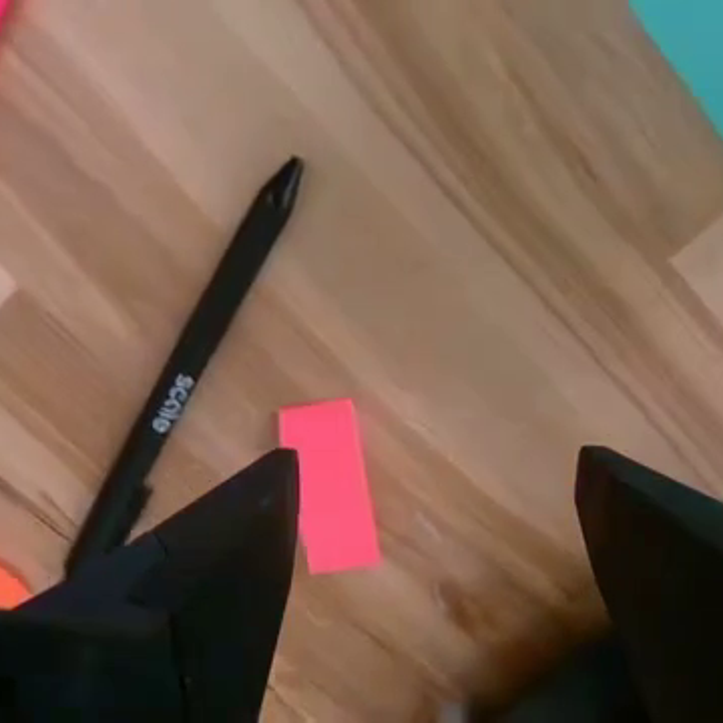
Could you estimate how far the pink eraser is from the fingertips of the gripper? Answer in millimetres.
88

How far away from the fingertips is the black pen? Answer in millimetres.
92

